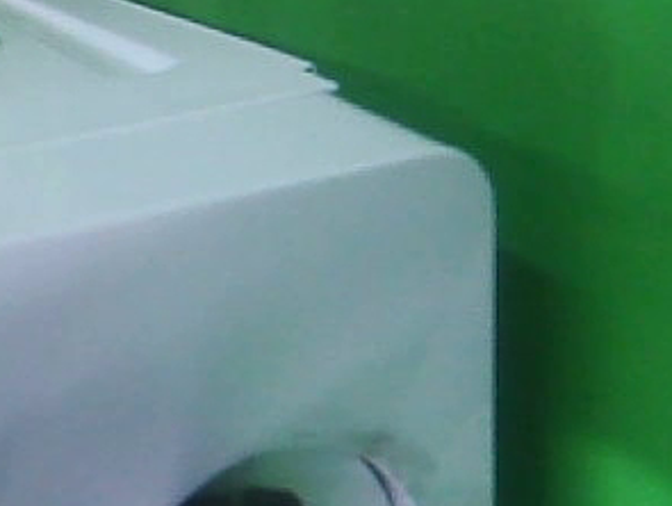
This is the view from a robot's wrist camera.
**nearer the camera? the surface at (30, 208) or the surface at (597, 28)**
surface at (30, 208)

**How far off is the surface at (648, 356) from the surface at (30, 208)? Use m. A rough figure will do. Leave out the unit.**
0.07

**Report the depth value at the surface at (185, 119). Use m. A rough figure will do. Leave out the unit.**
0.14

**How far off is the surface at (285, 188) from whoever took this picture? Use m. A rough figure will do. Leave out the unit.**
0.11

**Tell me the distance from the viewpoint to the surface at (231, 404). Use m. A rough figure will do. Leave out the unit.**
0.11

